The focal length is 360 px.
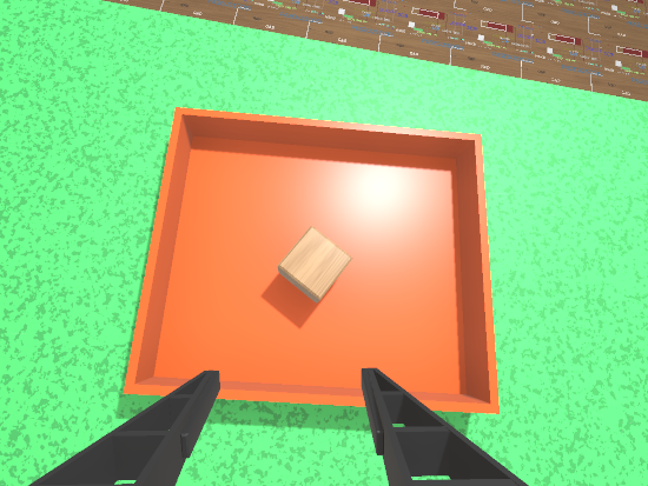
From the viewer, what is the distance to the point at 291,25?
1.229m

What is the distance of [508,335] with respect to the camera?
0.947 ft

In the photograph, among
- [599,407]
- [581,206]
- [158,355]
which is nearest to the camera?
[158,355]

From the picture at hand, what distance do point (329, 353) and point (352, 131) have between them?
16.9 centimetres

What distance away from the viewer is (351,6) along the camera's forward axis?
127.0 cm

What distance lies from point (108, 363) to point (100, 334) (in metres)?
0.021

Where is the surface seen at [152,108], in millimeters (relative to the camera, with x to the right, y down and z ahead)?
(-148, -116, 301)

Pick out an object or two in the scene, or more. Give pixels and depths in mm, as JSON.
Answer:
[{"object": "tray", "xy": [376, 305], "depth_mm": 281}, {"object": "block", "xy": [313, 264], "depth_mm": 245}]

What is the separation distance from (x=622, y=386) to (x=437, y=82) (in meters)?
0.289

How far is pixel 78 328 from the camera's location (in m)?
0.259

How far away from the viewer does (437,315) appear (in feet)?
0.930

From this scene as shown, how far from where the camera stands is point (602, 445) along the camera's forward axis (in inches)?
10.94

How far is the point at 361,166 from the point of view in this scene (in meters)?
0.304

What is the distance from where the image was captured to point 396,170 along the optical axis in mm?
307

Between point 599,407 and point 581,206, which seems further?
point 581,206

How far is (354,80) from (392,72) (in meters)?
0.038

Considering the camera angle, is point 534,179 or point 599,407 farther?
point 534,179

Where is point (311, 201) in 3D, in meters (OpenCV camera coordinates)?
(-0.010, -0.034, 0.293)
